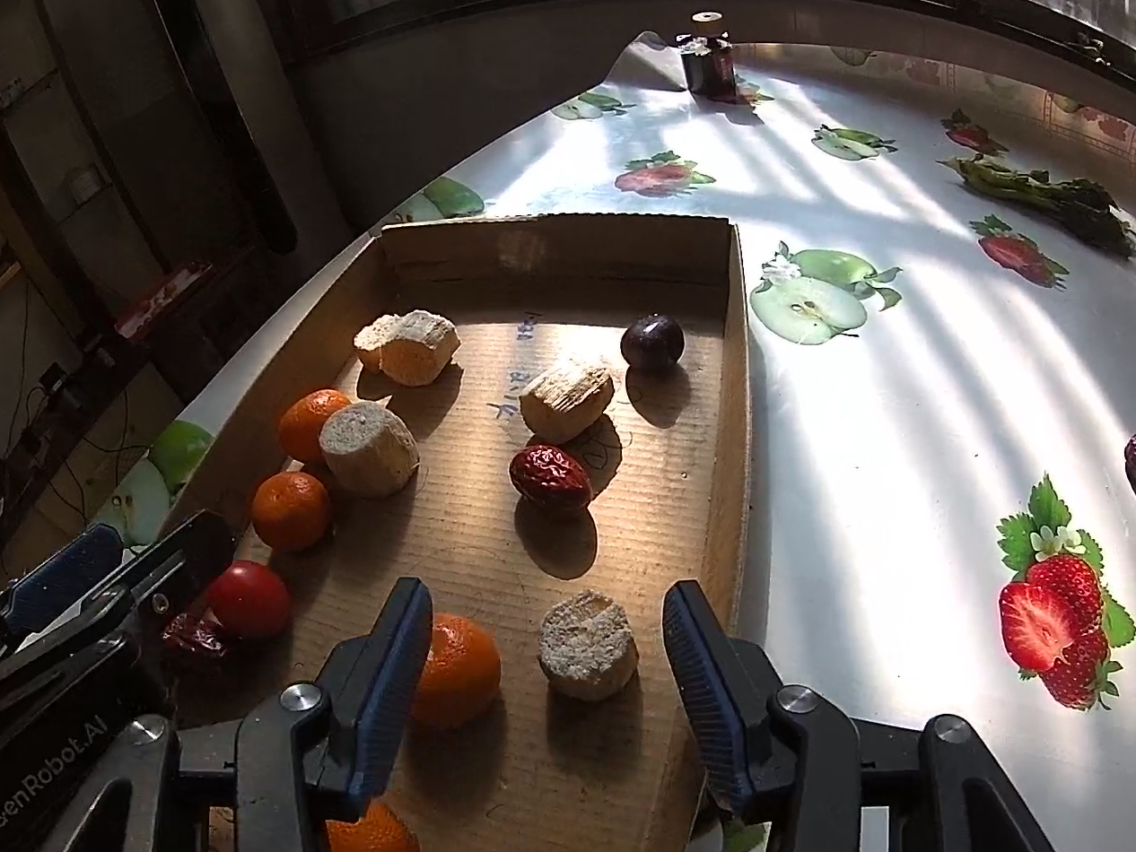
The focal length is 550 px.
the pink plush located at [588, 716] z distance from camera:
pink plush not visible
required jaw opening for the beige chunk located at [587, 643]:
2.7 cm
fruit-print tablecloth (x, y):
[913, 386]
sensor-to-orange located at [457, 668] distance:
14.1 cm
